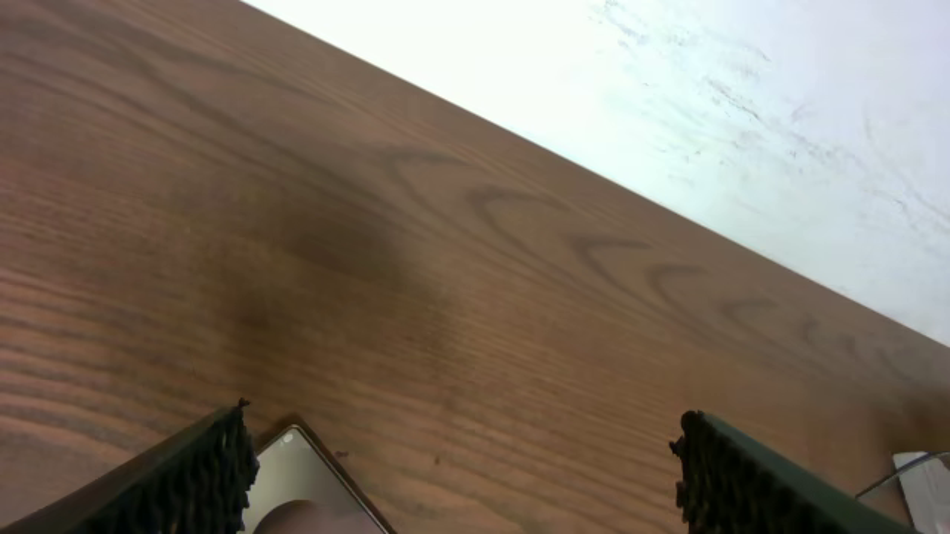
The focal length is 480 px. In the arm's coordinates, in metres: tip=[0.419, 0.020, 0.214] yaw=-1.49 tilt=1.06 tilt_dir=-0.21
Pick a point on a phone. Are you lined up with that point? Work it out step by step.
Phone: pixel (308, 502)
Where the gripper would land if lowered vertically: (292, 507)
Offset right in the picture ~ 0.008 m
Offset up in the picture ~ 0.003 m
Picture right, in the arm's axes = (cos(yaw), sin(yaw)) = (cos(-1.49), sin(-1.49)) = (0.081, -0.997)
Picture up, in the arm's axes = (-sin(yaw), cos(yaw)) = (0.997, 0.081)
Move = offset right * picture right + offset up * picture up = 0.008 * (0.081, -0.997) + 0.003 * (0.997, 0.081) = (0.004, -0.008) m
New position = tip + move = (0.419, 0.020) + (0.004, -0.008) = (0.423, 0.012) m
Distance to move = sqrt(0.004**2 + (-0.008)**2) = 0.009 m
Lined up (within 0.02 m)? 0.009 < 0.02, so yes
